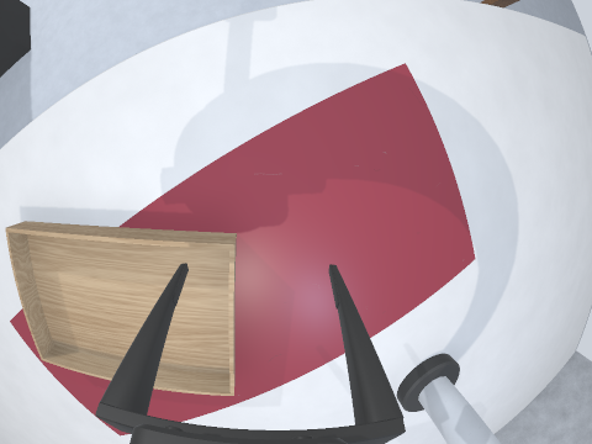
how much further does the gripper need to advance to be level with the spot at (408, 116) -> Roughly 10.9 centimeters.
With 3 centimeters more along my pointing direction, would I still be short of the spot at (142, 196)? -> Yes.
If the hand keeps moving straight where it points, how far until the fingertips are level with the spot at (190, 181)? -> Roughly 7.0 centimeters.
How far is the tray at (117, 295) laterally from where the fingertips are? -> Left 12.6 centimeters.
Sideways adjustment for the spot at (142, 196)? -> Left 9.2 centimeters.
